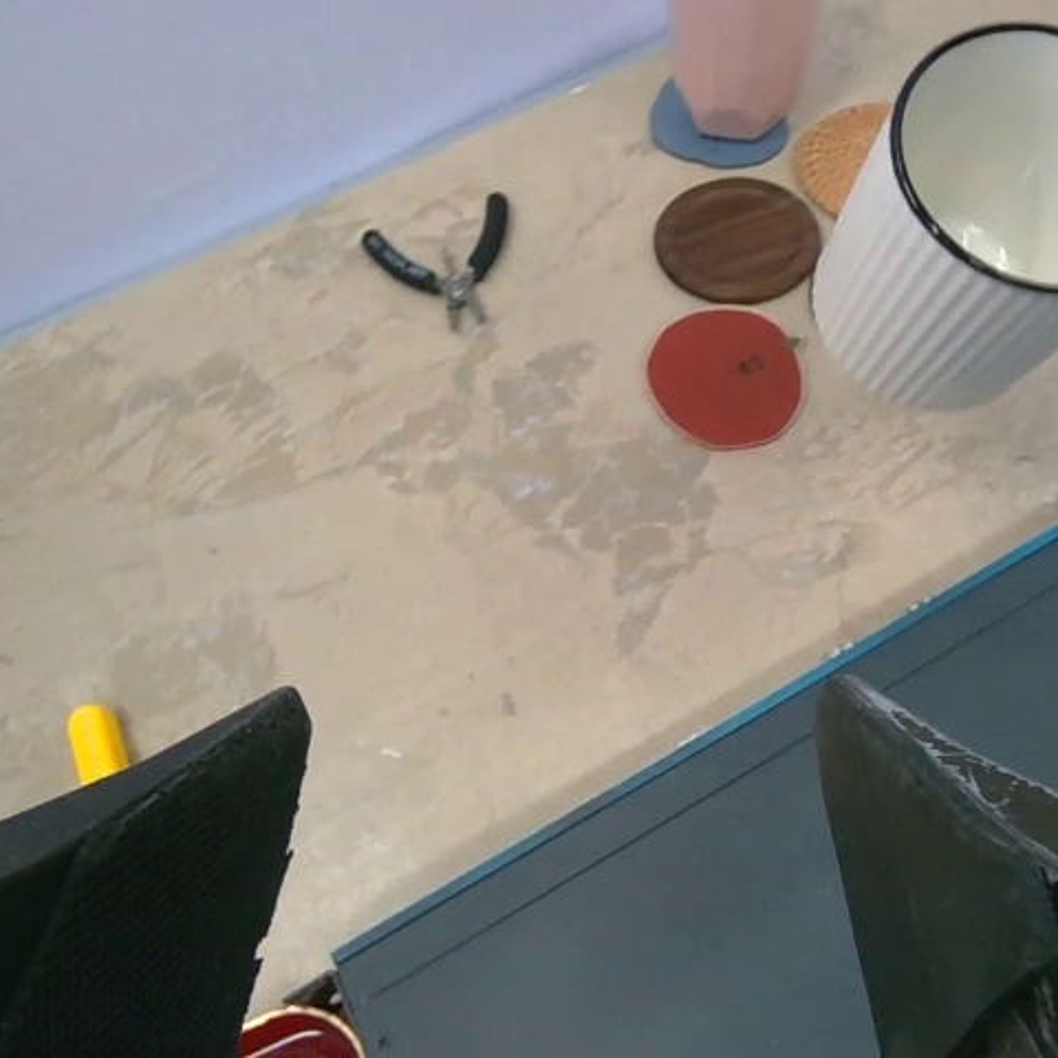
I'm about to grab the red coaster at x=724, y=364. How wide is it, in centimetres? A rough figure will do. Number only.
8
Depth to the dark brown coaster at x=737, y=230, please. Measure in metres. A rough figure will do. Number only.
0.52
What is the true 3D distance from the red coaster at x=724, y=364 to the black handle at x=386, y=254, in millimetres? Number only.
197
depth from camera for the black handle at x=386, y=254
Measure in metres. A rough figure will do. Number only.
0.52
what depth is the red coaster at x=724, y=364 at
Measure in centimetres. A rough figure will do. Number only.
48
